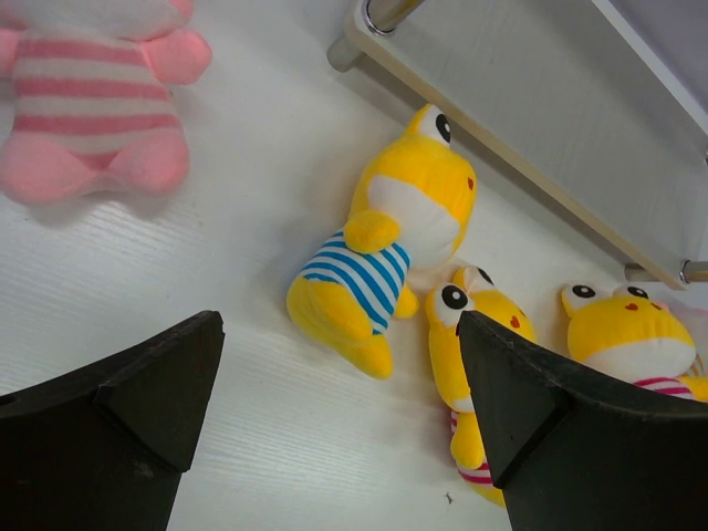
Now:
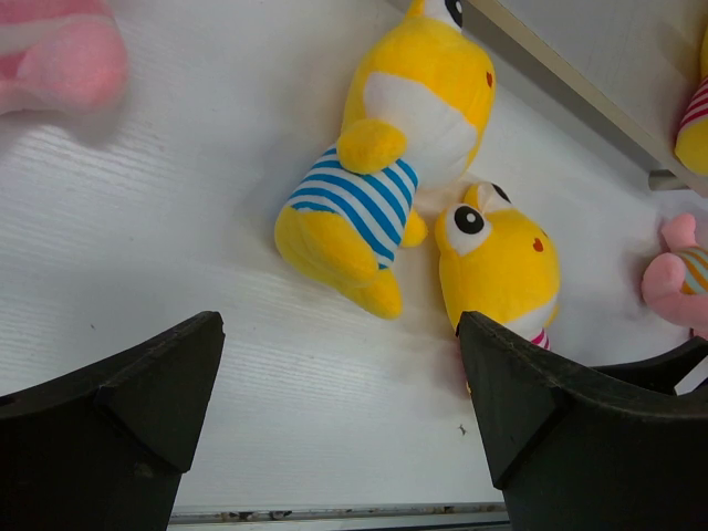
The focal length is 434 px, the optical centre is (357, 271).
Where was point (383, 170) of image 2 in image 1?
[380, 251]
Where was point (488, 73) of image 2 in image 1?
[469, 179]
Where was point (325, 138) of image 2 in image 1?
[335, 223]
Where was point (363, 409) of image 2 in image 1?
[354, 468]
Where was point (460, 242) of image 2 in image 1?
[446, 316]
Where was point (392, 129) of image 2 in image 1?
[389, 220]
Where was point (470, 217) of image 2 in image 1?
[456, 295]
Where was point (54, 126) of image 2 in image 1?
[121, 203]
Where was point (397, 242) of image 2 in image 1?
[391, 312]
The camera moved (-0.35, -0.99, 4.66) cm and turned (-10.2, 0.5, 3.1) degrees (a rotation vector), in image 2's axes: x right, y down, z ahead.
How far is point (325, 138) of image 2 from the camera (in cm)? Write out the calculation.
Match in image 1: (335, 223)
Lens distortion: small
With the camera's turn undone = (335, 223) rotated by (10.2, -0.5, -3.1) degrees = (326, 144)
Shift in y = 144 - 138 = 6 px, too small to triangulate
Depth ≈ 29.9 cm
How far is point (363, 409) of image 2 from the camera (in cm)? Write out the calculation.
Match in image 1: (354, 468)
Lens distortion: small
With the camera's turn undone = (354, 468) rotated by (10.2, -0.5, -3.1) degrees = (359, 381)
Shift in y = 381 - 409 = -28 px
Pixels from centre = 381 - 271 = 110 px
Depth = (focal length · move down - pixels from centre · move ahead) / shift = (434 · (-0.99) - 110 · 4.66) / (-28) = (-429.66 - 512.6) / (-28) = -942.26 / (-28) = 33.7 cm
